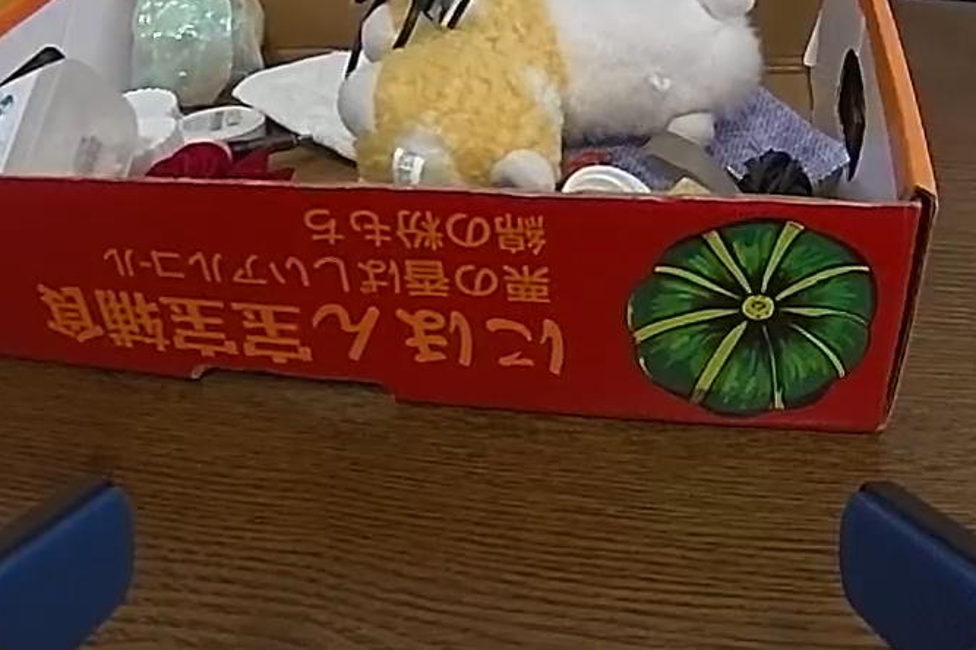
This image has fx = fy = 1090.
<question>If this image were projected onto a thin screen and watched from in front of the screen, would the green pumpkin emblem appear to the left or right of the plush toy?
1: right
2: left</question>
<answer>1</answer>
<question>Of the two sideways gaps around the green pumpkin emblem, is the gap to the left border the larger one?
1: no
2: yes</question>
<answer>2</answer>
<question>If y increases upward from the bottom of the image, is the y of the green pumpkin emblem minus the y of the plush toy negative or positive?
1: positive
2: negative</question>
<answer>2</answer>
